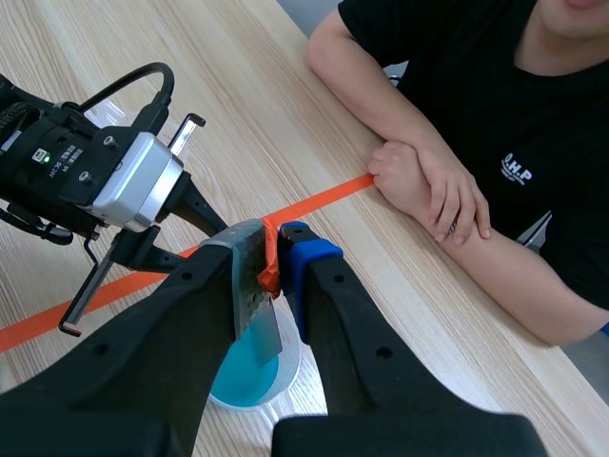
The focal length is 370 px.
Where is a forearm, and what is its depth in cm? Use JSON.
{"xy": [506, 268], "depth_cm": 48.9}
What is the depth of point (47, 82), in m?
0.47
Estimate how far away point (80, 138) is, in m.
0.22
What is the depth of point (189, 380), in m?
0.09
